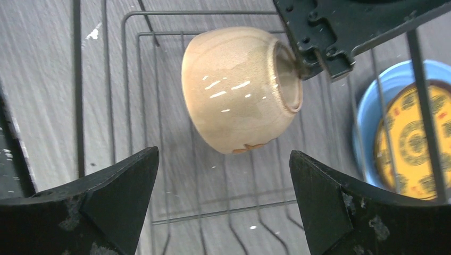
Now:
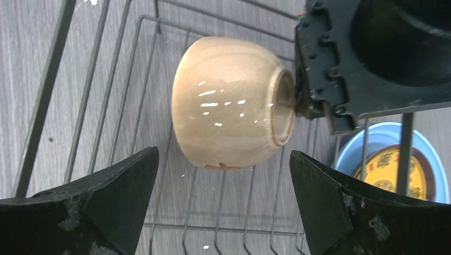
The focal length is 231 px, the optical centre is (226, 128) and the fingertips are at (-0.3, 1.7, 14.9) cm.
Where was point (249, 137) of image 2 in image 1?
[264, 113]
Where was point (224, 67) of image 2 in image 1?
[222, 57]
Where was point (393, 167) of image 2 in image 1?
[418, 107]
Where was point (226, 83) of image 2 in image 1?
[227, 70]
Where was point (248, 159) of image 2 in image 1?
[269, 133]
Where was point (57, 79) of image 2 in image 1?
[84, 111]
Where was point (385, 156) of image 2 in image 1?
[408, 97]
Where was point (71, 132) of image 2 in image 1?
[107, 154]
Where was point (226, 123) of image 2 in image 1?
[238, 107]
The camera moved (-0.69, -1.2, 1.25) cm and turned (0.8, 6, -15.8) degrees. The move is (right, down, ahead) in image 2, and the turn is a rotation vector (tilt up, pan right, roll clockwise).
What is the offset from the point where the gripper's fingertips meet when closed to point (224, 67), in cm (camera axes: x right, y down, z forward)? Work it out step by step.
Match in image 1: (222, 57)
Lens distortion: small
Corrected for the turn = (222, 57) rotated by (-0.8, -6, 15.8) degrees = (217, 59)
Shift in y = 59 - 67 = -8 px, too small to triangulate
Estimated depth ≈ 14.8 cm
Right of the camera = (x - centre x) · depth / focal length = (224 - 226) · 14.8 / 231 = -0.1 cm
Down from the camera = (y - centre y) · depth / focal length = (67 - 128) · 14.8 / 231 = -3.9 cm
Offset = (right, down, depth) - fingertips = (-0.1, -3.9, 14.8) - (-0.3, 1.7, 14.9) = (0.2, -5.6, -0.1) cm
Between the fingers? no
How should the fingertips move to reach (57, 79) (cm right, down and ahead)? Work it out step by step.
Match in image 1: (84, 111)
Lens distortion: small
Corrected for the turn = (84, 111) rotated by (-0.8, -6, 15.8) degrees = (60, 69)
Shift in y = 69 - 79 = -10 px
Pixels from centre = 69 - 128 = -59 px
Depth = (focal length · move down - pixels from centre · move ahead) / shift = (231 · (-1.2) - (-59) · 1.25) / (-10) = (-277.2 - (-73.75)) / (-10) = -203.45 / (-10) = 20.3 cm
Right of the camera ≈ -15.1 cm
Down from the camera ≈ -4.4 cm
Offset = (right, down, depth) - fingertips = (-15.1, -4.4, 20.3) - (-0.3, 1.7, 14.9) = (-14.8, -6.1, 5.4) cm
Between the fingers? no
